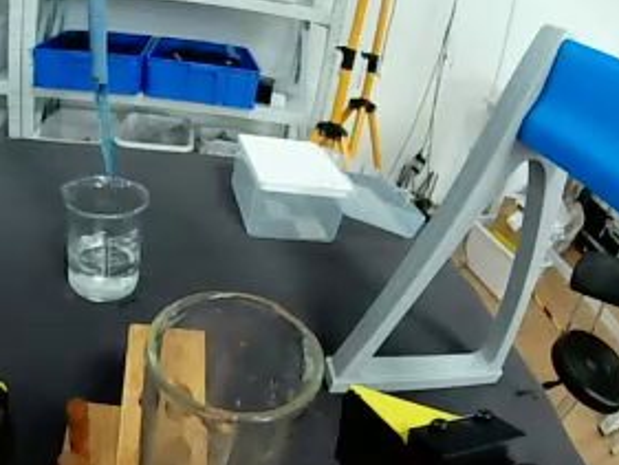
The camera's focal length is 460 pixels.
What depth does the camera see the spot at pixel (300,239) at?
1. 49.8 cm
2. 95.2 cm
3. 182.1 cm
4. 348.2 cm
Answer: 1.
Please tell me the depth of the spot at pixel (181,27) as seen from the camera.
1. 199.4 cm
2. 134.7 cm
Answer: 1.
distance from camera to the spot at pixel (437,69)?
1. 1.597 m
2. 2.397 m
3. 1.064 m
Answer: 2.
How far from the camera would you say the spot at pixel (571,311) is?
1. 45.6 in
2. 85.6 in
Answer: 2.
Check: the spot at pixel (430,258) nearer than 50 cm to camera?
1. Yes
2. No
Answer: 1.
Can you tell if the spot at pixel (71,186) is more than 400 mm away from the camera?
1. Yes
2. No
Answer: 2.
